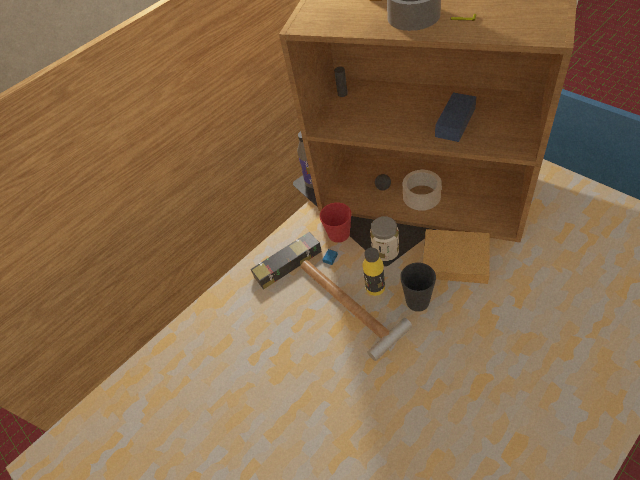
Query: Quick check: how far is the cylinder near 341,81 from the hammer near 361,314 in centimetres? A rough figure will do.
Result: roughly 53 centimeters
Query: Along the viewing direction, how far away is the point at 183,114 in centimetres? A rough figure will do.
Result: roughly 133 centimeters
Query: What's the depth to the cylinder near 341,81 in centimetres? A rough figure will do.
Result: roughly 117 centimeters
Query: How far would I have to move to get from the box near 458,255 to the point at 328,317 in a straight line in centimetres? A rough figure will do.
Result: roughly 33 centimeters
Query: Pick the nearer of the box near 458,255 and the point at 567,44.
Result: the point at 567,44
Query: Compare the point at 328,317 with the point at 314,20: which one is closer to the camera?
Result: the point at 314,20
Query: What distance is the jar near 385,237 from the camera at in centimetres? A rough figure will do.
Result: roughly 114 centimeters
